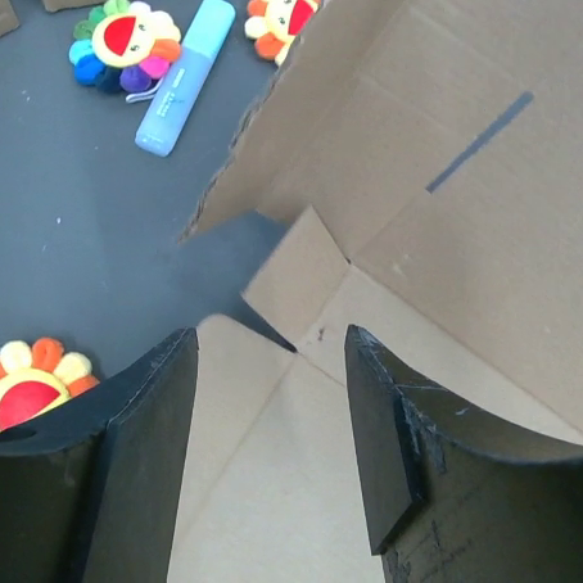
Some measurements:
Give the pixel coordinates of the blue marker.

[185, 75]

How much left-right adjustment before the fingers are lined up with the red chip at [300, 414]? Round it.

Not visible

